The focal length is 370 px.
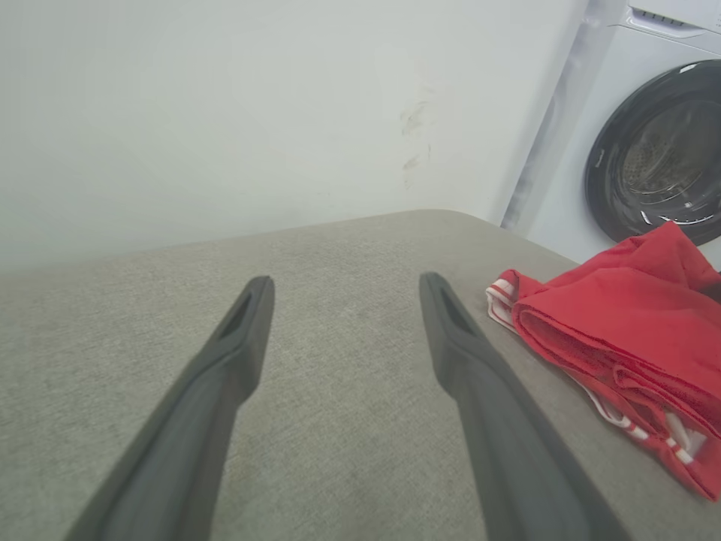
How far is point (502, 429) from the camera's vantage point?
0.211ft

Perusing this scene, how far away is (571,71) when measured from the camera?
1.021m

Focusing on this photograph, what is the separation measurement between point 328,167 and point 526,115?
2.252 feet

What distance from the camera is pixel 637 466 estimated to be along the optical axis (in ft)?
0.717

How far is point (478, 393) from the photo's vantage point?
0.071m

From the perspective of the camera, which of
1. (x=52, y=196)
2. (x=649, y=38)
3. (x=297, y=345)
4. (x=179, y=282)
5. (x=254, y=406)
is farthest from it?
(x=649, y=38)

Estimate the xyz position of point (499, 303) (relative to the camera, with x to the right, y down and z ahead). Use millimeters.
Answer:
(117, 27, 307)

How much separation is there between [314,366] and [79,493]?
123 millimetres

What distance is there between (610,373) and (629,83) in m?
1.103

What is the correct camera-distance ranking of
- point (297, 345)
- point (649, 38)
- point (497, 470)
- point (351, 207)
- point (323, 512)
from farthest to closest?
point (649, 38) → point (351, 207) → point (297, 345) → point (323, 512) → point (497, 470)

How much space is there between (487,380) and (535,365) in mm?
233

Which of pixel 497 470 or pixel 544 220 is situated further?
pixel 544 220

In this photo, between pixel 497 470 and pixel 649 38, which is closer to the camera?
pixel 497 470

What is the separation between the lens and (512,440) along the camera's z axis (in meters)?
0.062

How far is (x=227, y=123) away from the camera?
49.6 centimetres

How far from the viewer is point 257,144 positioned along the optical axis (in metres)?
0.539

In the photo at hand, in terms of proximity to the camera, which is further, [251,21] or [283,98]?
[283,98]

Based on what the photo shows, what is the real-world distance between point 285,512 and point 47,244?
457mm

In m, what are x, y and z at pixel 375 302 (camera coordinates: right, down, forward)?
(0.012, 0.026, 0.304)

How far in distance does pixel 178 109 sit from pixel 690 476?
23.09 inches

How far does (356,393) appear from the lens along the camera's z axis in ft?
0.717

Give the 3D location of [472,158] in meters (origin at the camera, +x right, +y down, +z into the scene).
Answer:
(0.287, -0.290, 0.928)

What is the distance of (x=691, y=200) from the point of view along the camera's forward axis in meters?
1.081
